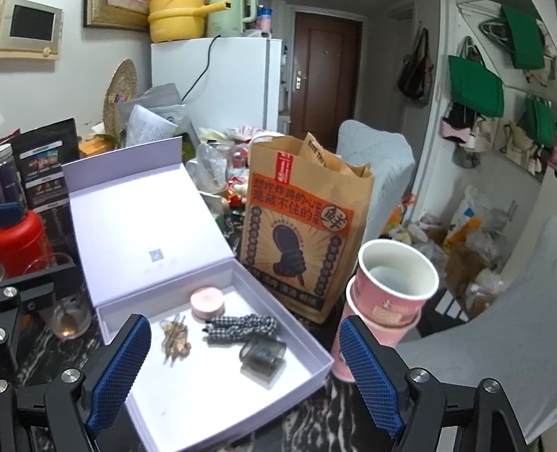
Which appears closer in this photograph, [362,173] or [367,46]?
[362,173]

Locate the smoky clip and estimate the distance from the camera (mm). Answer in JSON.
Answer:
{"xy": [262, 354], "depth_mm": 310}

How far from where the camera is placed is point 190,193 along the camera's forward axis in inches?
18.49

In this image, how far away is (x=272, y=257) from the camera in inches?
15.67

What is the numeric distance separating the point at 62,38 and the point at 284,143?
2.359ft

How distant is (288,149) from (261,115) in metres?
0.726

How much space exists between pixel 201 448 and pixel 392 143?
2.560 ft

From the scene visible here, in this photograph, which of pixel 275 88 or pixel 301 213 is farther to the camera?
pixel 275 88

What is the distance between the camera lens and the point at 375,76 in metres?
2.920

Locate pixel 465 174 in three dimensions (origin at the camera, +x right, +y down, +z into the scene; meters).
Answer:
(1.435, -0.405, 1.760)

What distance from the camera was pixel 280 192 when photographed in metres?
0.350

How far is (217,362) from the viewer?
32.7 cm

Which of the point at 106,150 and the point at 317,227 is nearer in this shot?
the point at 317,227

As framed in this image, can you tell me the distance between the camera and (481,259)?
1459mm

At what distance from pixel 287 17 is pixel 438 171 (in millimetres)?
2835

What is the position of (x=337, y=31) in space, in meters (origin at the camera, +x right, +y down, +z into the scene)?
(0.881, -2.648, 3.078)

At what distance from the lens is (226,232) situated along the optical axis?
1.899 feet

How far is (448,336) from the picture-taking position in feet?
2.179
